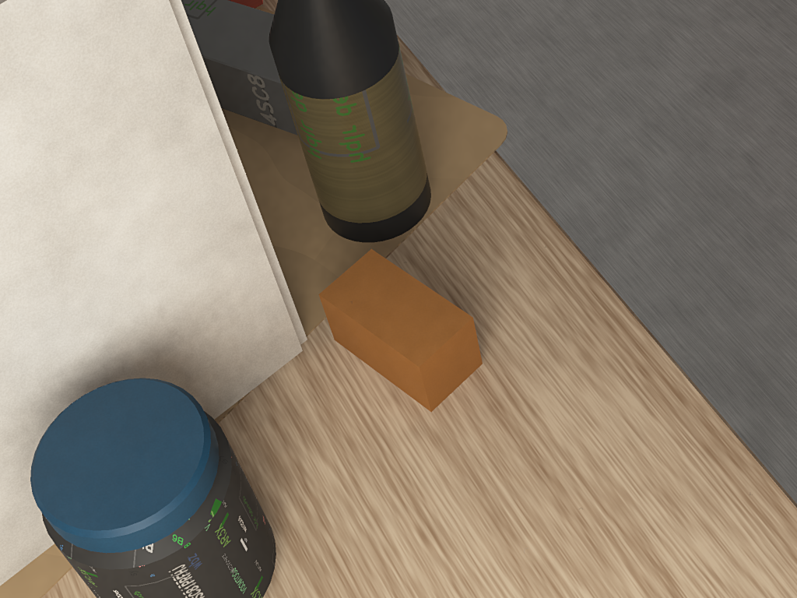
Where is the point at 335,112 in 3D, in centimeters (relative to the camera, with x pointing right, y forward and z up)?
(-2.8, 59.0, 8.3)

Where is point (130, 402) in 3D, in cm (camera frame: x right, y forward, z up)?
(-10.2, 50.1, -3.9)

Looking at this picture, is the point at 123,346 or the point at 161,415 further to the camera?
the point at 123,346

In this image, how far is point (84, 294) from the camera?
0.512 metres

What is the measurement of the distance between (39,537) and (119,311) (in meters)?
0.115

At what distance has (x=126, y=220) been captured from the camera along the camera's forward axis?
50.6 centimetres

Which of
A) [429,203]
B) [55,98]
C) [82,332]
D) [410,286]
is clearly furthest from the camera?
[429,203]

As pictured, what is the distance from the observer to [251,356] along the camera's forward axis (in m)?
0.600

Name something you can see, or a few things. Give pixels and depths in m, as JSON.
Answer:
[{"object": "jar", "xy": [151, 497], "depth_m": 0.472}]

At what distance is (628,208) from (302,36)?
93.5 centimetres

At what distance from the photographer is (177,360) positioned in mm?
568

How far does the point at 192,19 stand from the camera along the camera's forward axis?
2.402ft

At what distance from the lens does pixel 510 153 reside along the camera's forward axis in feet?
5.046

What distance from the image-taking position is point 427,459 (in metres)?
0.576

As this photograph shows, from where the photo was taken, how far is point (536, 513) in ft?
1.806

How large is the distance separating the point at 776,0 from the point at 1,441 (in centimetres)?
133.2

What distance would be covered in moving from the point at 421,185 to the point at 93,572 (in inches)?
10.21

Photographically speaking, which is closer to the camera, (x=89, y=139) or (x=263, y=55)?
(x=89, y=139)
